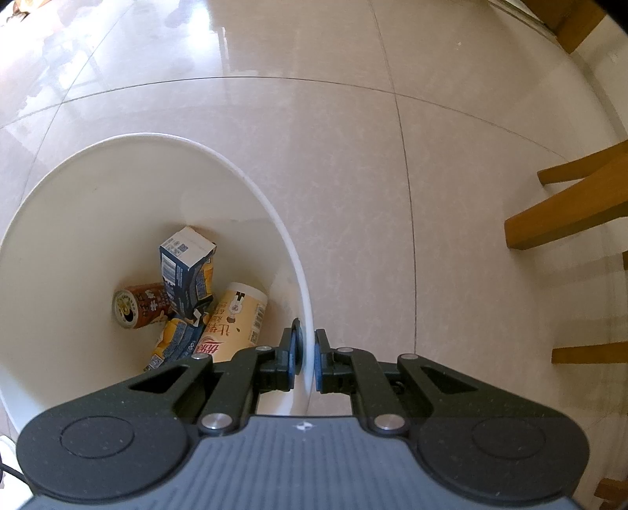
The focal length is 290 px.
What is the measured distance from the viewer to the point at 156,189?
0.600 feet

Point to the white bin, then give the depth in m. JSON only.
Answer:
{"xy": [117, 188], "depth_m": 0.167}

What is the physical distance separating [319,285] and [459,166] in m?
0.370

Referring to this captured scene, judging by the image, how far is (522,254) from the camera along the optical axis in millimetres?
480

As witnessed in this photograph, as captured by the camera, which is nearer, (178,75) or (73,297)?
(73,297)

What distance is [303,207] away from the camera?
0.431m

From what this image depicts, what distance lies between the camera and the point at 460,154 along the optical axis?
0.497 meters

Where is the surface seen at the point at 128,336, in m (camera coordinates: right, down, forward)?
(-0.181, 0.060, 0.240)

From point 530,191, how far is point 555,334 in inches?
13.20

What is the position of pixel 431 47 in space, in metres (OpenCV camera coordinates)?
(0.330, -0.637, 0.566)

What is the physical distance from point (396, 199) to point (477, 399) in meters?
0.433

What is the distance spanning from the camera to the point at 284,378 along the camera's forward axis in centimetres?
9.4

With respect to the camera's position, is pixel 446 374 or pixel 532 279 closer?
pixel 446 374

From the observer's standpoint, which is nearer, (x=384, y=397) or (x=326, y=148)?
(x=384, y=397)

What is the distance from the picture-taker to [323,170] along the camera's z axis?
44.6 centimetres

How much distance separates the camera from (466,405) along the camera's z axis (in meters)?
0.062

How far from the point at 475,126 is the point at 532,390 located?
0.589 meters

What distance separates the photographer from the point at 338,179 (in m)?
0.447
